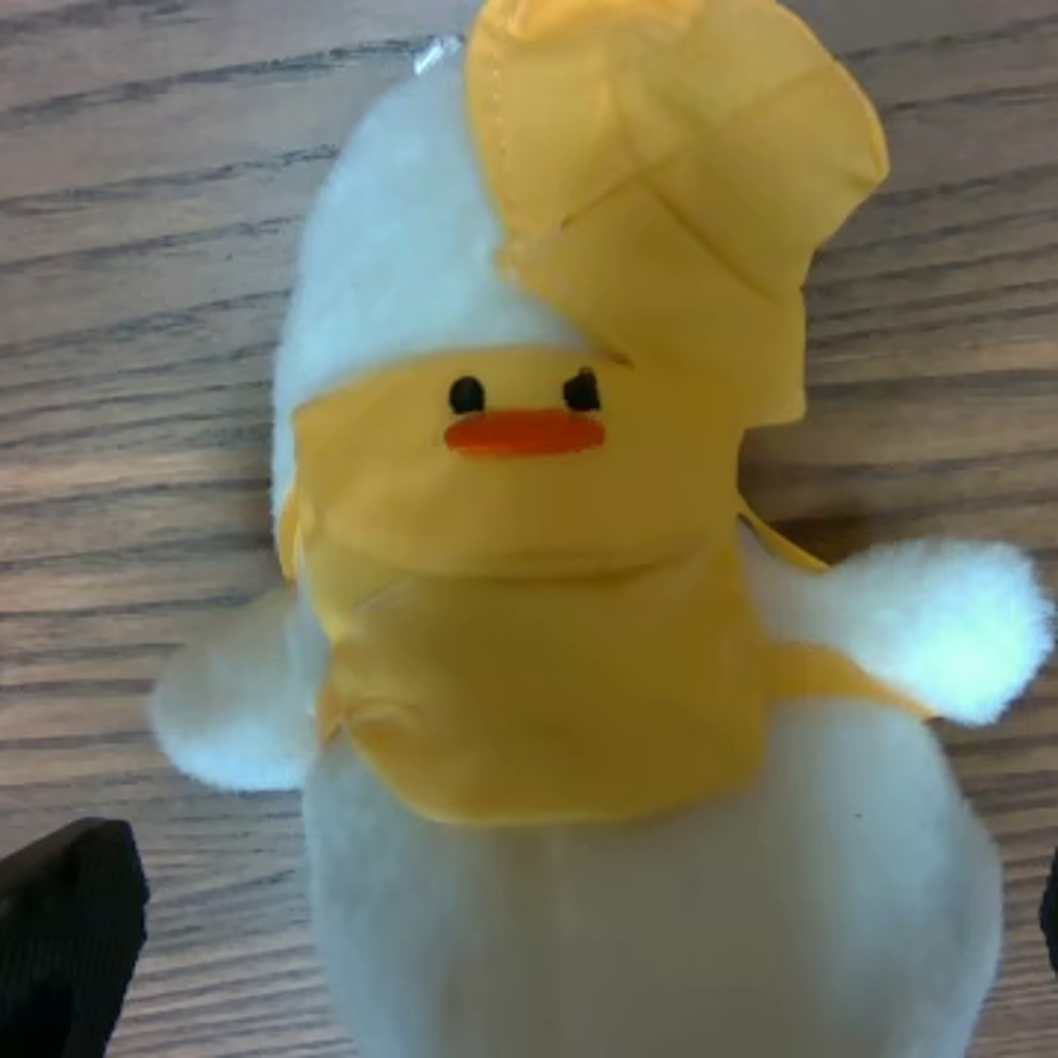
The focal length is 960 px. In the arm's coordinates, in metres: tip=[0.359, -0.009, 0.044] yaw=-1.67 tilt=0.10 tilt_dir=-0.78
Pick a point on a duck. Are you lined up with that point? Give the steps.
Duck: pixel (592, 706)
Going straight down, the gripper lands at: (560, 638)
Gap right in the image ≈ 0.002 m
Gap up in the image ≈ 0.025 m (measured parallel to the ground, though from here the point appears below the landing spot)
Image right, in the arm's axes = (cos(yaw), sin(yaw)) = (cos(-1.67), sin(-1.67)) = (-0.099, -0.995)
Image up, in the arm's axes = (-sin(yaw), cos(yaw)) = (0.995, -0.099)
Move = gap right · image right + gap up · image up = 0.002 · (-0.099, -0.995) + 0.025 · (0.995, -0.099) = (0.025, -0.004) m
Goal = tip + move = (0.359, -0.009) + (0.025, -0.004) = (0.384, -0.013) m
Length of the move = √(0.025² + (-0.004)²) = 0.025 m
Lined up (within 0.02 m)? 0.025 ≥ 0.02, so no
